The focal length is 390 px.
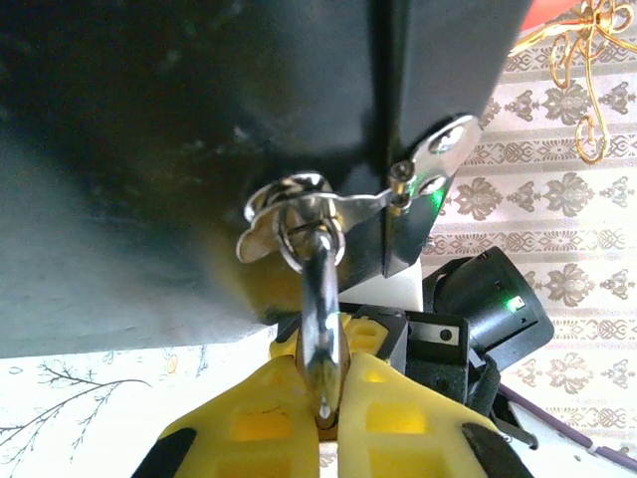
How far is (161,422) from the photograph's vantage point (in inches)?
9.23

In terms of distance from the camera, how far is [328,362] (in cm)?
6.7

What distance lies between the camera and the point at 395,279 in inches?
8.18

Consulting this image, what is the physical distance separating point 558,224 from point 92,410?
64.9 cm

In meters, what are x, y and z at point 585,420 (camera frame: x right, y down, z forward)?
(0.424, 0.291, 0.617)

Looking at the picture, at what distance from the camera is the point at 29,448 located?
147 mm

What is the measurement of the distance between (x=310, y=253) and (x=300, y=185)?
0.012 meters

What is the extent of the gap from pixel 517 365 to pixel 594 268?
19.6 centimetres

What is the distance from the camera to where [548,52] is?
23.29 inches

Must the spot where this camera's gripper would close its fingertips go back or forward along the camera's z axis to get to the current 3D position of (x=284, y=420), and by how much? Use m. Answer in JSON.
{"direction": "back", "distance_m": 0.026}

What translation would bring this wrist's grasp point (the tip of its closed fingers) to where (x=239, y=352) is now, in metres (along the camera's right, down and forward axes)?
(-0.080, 0.072, 0.272)

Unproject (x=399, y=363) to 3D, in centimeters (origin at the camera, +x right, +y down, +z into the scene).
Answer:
(3.2, 5.2, 16.2)

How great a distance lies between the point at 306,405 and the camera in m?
0.070

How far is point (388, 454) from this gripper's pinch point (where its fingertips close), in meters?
0.036

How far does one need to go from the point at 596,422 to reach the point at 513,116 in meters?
0.507

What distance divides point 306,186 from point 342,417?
4.1 centimetres

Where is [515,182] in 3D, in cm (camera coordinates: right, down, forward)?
(30.6, -9.0, 61.0)

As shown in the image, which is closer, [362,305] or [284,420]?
[284,420]

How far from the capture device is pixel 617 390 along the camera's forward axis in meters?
0.607

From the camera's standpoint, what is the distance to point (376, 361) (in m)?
0.089

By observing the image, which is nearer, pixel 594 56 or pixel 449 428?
pixel 449 428

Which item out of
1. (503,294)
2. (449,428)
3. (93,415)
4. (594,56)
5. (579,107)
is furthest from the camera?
(579,107)

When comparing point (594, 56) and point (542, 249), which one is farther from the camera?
point (542, 249)

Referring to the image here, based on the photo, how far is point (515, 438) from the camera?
0.921 ft

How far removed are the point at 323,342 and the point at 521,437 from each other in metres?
0.292

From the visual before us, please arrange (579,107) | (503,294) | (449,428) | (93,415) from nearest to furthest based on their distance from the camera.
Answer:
(449,428)
(93,415)
(503,294)
(579,107)

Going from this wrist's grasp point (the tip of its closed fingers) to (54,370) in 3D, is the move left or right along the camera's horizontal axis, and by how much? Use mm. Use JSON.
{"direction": "left", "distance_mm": 113}
